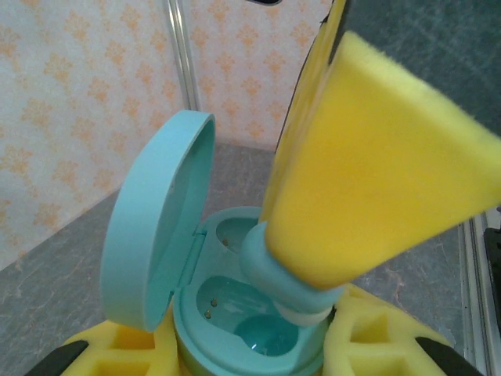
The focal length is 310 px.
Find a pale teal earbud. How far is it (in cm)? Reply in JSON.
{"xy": [282, 274], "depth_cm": 5.8}
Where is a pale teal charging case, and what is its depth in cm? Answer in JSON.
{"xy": [235, 313], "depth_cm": 7.3}
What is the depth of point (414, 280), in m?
0.448
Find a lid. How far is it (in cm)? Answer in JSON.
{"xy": [153, 227], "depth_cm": 5.3}
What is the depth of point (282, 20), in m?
0.701
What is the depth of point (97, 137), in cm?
68.7
